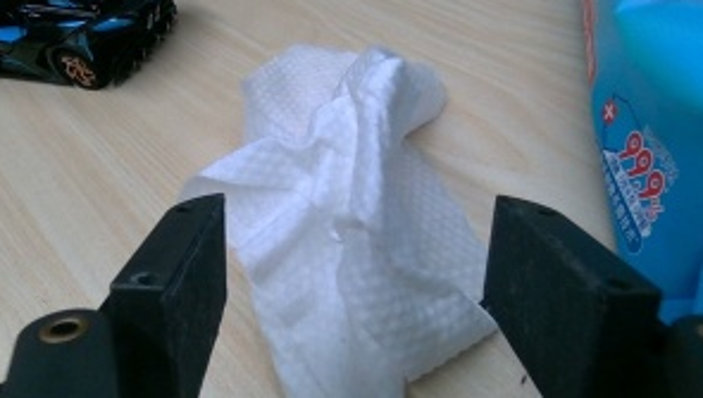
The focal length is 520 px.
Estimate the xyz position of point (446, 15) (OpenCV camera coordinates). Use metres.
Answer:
(0.042, -0.083, 0.236)

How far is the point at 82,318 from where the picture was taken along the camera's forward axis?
2.50 inches

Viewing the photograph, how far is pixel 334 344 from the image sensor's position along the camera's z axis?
13.5cm

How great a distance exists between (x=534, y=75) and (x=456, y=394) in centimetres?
12.9

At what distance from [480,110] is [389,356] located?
108 mm

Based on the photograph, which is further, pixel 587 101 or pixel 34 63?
pixel 34 63

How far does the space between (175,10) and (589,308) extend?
0.245 m

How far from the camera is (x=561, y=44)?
0.709ft

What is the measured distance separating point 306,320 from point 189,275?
0.074m

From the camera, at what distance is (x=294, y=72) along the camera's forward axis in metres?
0.212

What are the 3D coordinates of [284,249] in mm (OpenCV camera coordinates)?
(-20, 15, 150)

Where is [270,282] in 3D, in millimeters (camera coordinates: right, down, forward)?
(-24, 24, 151)

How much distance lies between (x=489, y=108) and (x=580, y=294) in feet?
0.437

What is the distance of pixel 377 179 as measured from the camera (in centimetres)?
13.0

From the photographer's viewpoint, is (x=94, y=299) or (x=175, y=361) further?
(x=94, y=299)

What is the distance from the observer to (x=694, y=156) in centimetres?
11.9

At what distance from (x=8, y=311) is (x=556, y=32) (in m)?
0.232

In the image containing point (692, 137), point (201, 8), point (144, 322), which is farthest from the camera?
point (201, 8)

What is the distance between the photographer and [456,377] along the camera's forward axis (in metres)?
0.137

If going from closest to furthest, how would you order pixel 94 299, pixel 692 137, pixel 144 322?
pixel 144 322
pixel 692 137
pixel 94 299

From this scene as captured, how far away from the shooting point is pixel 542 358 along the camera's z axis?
85 millimetres

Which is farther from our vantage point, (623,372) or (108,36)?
(108,36)

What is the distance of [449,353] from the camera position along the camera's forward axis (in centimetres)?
13.5
